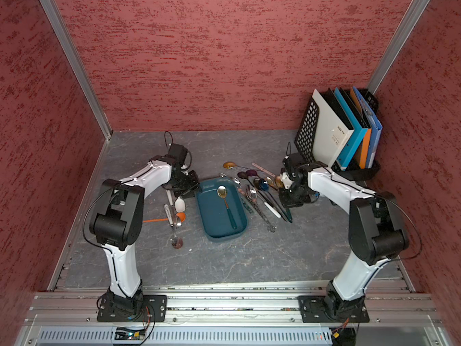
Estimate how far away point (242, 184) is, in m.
1.04
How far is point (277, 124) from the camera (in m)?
1.23
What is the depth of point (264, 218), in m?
0.94
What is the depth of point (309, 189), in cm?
76.0
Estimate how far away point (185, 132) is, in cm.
124.9
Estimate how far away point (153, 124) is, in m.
1.23
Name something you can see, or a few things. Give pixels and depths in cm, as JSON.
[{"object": "purple iridescent spoon", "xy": [245, 175], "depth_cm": 106.9}, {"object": "white handled spoon", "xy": [266, 204], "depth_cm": 97.3}, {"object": "ornate silver spoon", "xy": [251, 191], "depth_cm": 98.4}, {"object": "gold spoon at back", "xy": [231, 165], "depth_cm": 111.3}]
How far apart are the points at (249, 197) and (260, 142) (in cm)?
32.8
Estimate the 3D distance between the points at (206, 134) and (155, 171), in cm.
61.2
